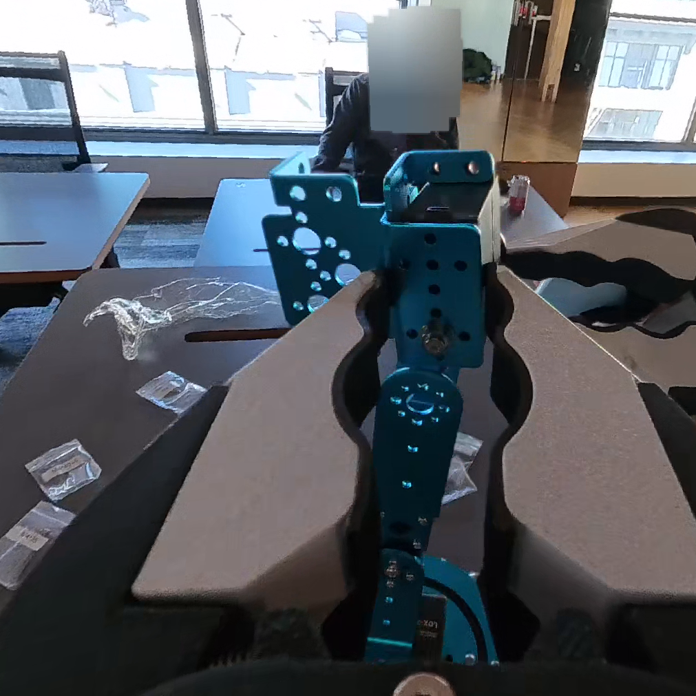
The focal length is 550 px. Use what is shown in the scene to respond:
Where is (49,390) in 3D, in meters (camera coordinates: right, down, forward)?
(-0.283, 0.039, 0.610)

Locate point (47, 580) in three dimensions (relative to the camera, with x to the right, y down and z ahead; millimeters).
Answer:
(-34, 27, 74)

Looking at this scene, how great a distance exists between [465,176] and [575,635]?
11.6 cm

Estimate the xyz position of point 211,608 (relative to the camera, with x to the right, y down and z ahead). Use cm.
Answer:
(-1.4, 2.9, 6.8)

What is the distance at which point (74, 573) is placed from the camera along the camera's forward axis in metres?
0.074

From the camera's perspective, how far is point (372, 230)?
14.4cm

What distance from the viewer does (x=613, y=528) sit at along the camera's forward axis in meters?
0.066

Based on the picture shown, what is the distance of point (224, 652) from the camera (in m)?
0.066

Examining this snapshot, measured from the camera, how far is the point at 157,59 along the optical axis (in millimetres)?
3343

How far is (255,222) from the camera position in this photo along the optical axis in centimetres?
186.6

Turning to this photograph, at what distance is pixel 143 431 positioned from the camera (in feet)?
1.829

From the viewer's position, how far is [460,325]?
0.139 meters

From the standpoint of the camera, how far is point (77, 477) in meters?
0.517
